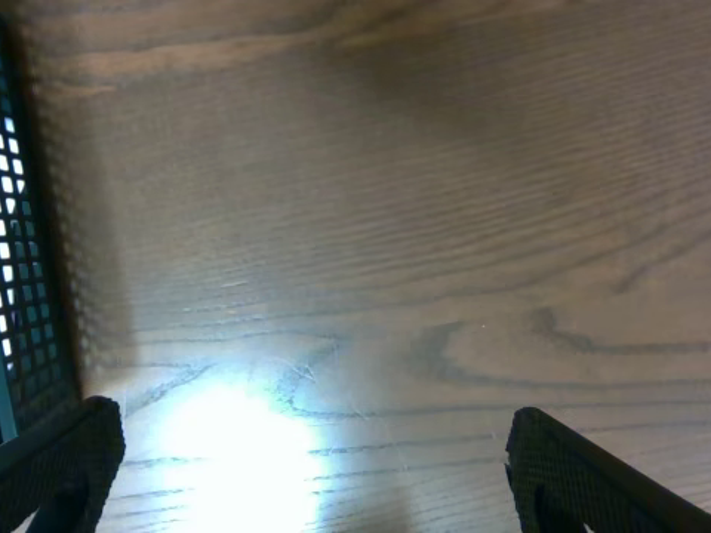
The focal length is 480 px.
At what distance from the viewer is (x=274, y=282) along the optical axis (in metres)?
0.300

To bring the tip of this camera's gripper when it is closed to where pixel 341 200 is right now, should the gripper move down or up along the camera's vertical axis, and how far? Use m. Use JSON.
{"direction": "up", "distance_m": 0.075}

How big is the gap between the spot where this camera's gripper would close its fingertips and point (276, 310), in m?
0.211

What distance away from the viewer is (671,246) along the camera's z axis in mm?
315

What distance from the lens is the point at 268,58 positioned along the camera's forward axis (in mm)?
290

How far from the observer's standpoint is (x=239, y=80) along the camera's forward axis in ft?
0.949

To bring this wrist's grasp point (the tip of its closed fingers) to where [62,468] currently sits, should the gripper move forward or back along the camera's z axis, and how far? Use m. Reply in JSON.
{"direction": "back", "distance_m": 0.024}

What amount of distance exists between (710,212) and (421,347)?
0.643ft

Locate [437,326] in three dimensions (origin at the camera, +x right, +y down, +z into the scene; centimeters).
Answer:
(5.1, 3.8, 30.9)

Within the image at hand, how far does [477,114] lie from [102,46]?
9.25 inches

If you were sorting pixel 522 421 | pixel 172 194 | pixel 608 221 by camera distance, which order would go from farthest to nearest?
pixel 608 221 > pixel 172 194 > pixel 522 421

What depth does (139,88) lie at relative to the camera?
0.285m

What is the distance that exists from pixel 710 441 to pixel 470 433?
0.500 feet

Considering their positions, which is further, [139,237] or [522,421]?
[139,237]

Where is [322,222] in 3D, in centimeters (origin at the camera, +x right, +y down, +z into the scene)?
(-2.1, -2.7, 29.9)

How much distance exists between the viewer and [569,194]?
0.309 meters

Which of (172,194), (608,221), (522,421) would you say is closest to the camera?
(522,421)

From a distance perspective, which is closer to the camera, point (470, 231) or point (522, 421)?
point (522, 421)

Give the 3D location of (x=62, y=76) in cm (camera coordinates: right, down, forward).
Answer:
(-18.2, -11.9, 28.1)

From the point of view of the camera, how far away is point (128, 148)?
0.287 meters

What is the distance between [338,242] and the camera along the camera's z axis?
0.986ft

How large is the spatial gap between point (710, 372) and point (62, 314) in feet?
1.348

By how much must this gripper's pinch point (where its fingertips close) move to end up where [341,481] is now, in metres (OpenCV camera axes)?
(-0.001, 0.105, 0.217)

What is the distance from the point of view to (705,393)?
32.3 cm

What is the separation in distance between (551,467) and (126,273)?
0.276m

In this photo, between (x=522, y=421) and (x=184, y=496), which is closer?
(x=522, y=421)

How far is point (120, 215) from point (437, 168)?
0.200m
